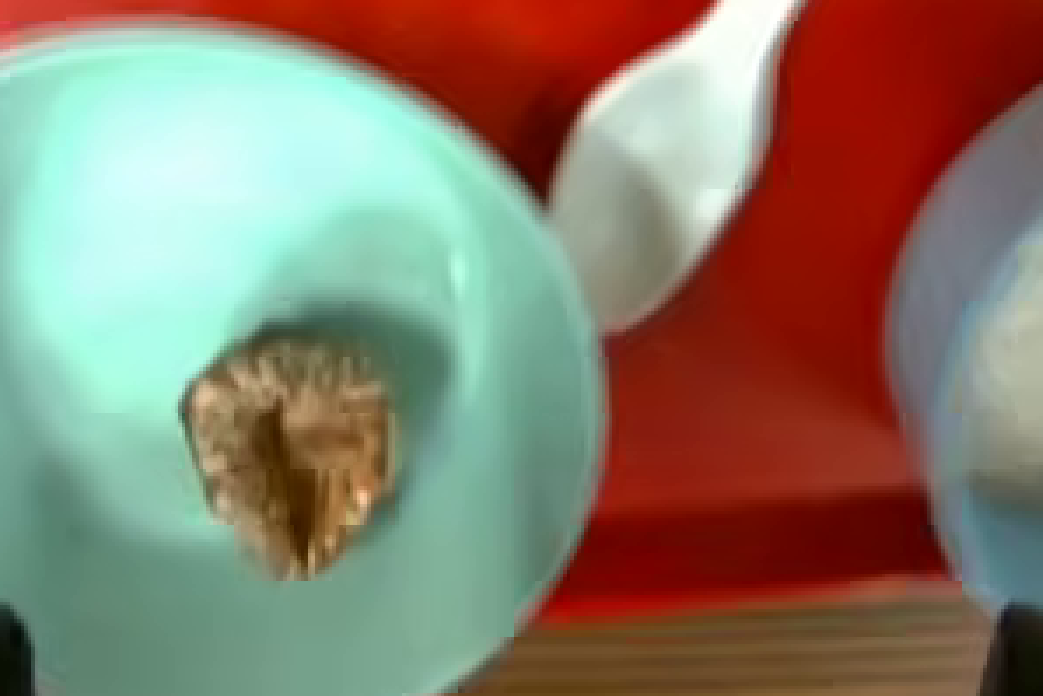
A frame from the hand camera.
If an outpainting tool extended the scene outward past the brown food scrap seen at <285, 410>, away from the white spoon seen at <673, 124>, which border would grow, right or left? -> Left
From the camera's view, does putting your hand on the right side of the white spoon seen at <673, 124> and pushing move the white spoon seen at <673, 124> toward the brown food scrap seen at <285, 410>? -> Yes
